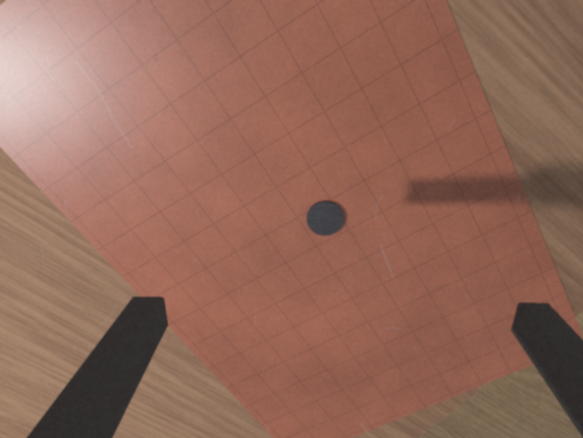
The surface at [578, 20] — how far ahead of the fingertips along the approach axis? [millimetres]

About 96 millimetres.

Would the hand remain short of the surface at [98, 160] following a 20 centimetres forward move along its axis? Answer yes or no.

no

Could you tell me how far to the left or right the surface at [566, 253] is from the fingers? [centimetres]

Just about 13 centimetres right.

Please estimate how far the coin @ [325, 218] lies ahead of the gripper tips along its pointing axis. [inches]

4 inches more.

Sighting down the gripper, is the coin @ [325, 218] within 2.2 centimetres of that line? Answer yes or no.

yes

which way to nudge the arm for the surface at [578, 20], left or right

Right for the surface at [578, 20].

